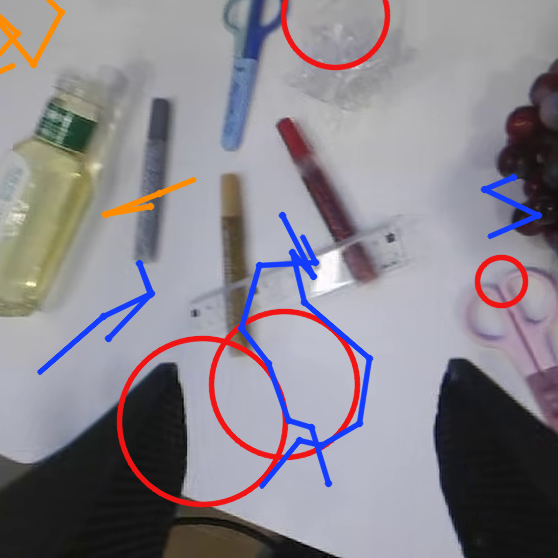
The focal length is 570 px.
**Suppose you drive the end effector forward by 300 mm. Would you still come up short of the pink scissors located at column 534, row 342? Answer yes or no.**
No.

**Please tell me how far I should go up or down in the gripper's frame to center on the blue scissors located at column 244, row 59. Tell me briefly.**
Offset is 32 mm up.

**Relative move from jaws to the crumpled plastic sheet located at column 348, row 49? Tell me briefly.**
Estimate: 34 mm right, 41 mm up and 308 mm forward.

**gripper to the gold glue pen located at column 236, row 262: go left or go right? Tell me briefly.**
From what I can see, left.

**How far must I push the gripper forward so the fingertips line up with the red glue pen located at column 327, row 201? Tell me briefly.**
246 mm from the fingertips.

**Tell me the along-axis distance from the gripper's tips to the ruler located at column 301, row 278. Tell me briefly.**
233 mm in the pointing direction.

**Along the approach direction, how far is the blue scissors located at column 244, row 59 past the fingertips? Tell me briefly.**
Close to 343 mm.

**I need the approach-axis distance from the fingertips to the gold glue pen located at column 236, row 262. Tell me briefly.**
Something like 261 mm.

